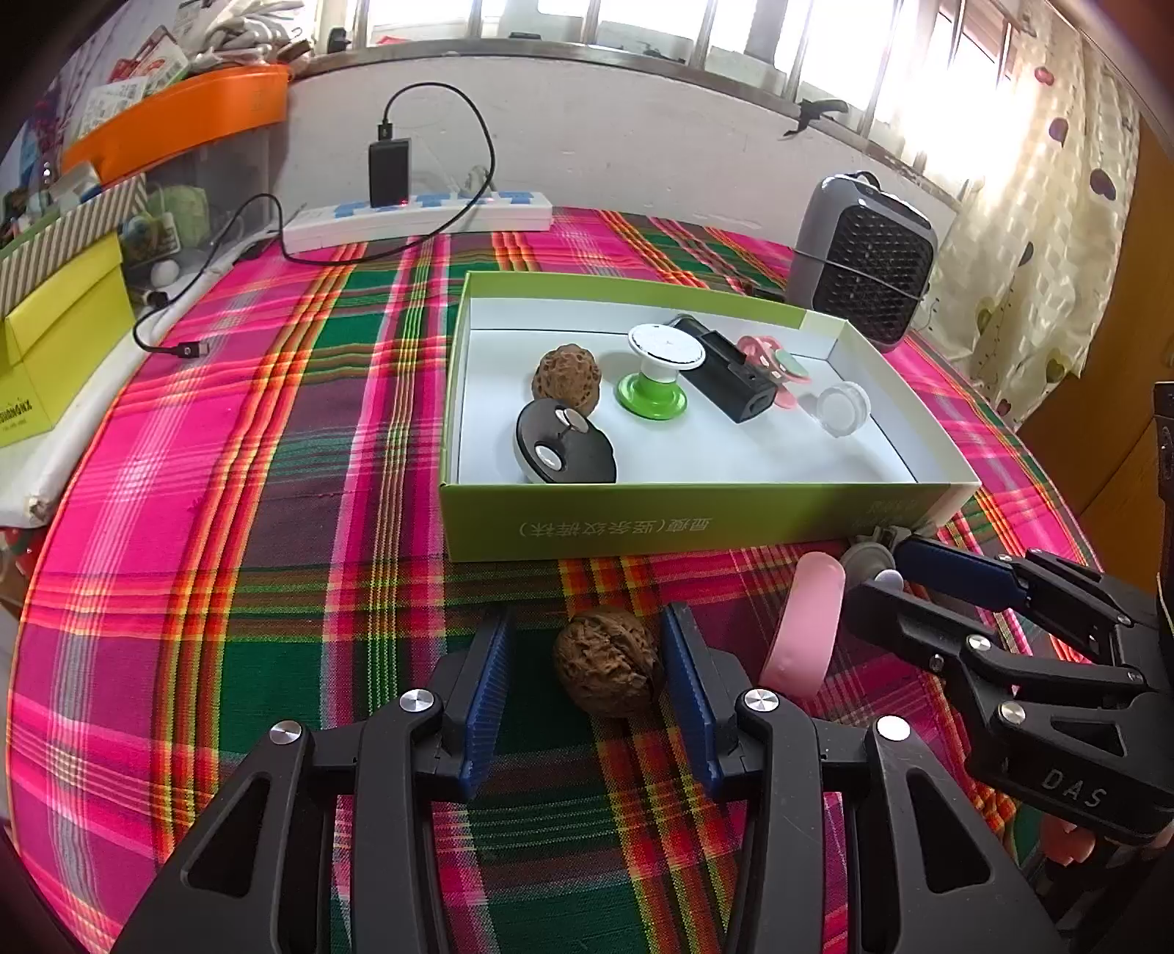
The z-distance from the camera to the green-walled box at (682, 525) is 13.6 cm.
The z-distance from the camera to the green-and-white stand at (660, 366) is 17.9 cm.
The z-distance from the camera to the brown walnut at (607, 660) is 10.7 cm.
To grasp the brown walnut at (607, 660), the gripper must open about 2.6 cm.
